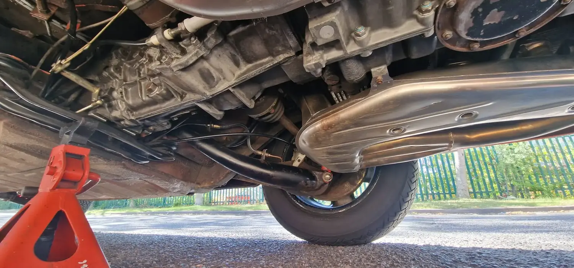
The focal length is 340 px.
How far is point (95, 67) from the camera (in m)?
1.044
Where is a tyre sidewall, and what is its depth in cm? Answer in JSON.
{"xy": [353, 215], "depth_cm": 129.1}
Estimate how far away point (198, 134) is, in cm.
121.6
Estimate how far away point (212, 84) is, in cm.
84.5
